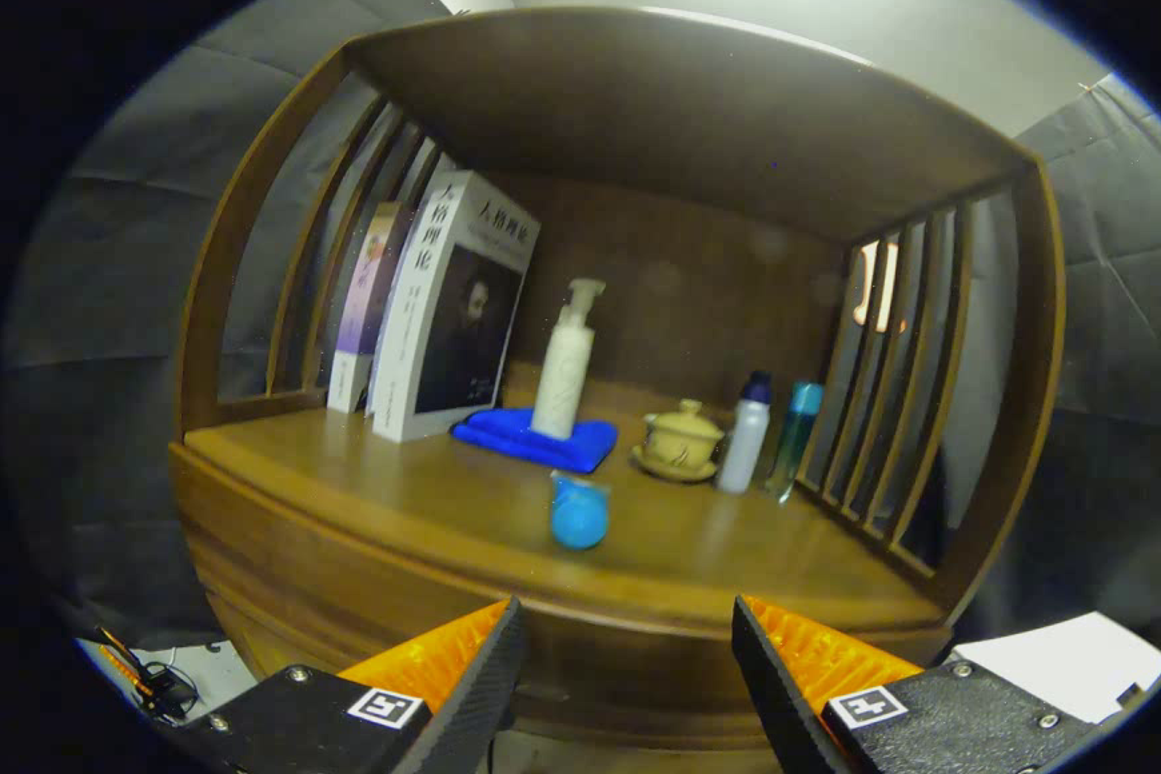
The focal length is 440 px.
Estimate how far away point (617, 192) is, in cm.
48.4
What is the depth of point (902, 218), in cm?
34.6
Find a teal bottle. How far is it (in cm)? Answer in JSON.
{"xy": [796, 435], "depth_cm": 43.4}
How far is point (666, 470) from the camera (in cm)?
40.9
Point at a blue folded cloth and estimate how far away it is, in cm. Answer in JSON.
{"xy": [535, 438], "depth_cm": 38.4}
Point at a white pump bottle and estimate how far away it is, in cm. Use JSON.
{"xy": [563, 363], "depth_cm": 41.5}
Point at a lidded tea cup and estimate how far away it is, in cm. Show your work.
Pixel: (678, 442)
Endpoints: (644, 429), (718, 451)
Size in pixels = sqrt((718 - 644)^2 + (451 - 429)^2) = 77 px
Physical size: about 7.6 cm
Depth = focal length * physical size / size in pixels = 440 * 7.6 / 77 = 43.4 cm
